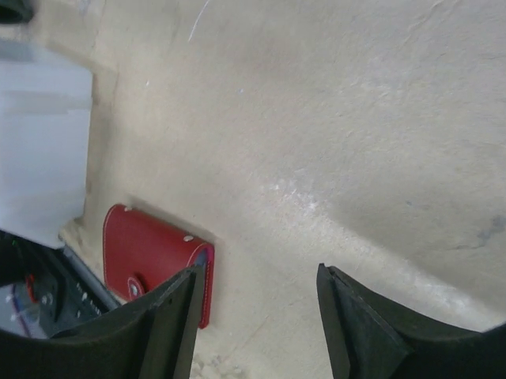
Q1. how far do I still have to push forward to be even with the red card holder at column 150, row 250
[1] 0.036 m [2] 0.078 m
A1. [2] 0.078 m

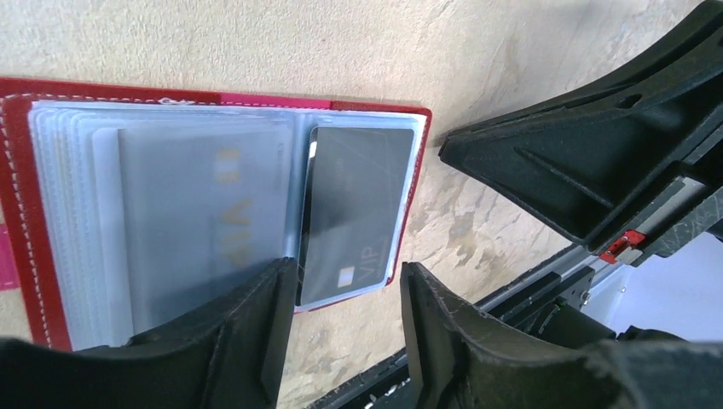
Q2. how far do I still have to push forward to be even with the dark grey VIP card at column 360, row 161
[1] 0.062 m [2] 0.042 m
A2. [2] 0.042 m

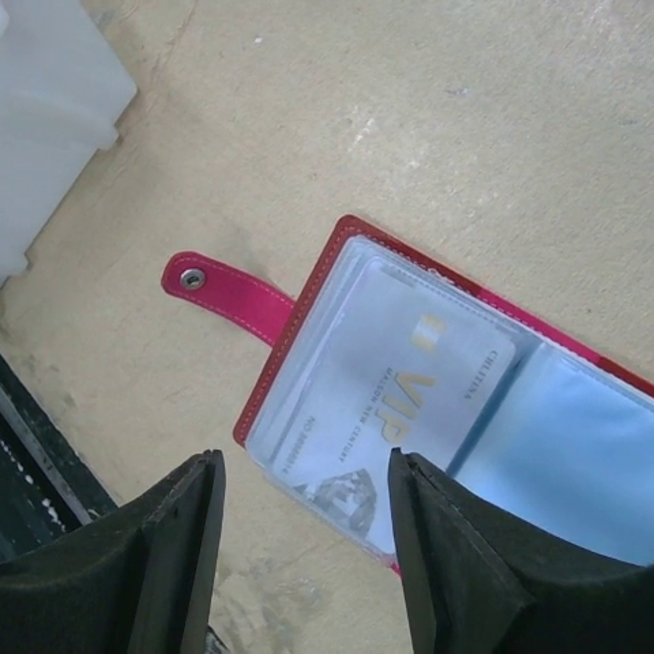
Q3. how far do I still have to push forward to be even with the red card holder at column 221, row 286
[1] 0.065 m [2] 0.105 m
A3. [2] 0.105 m

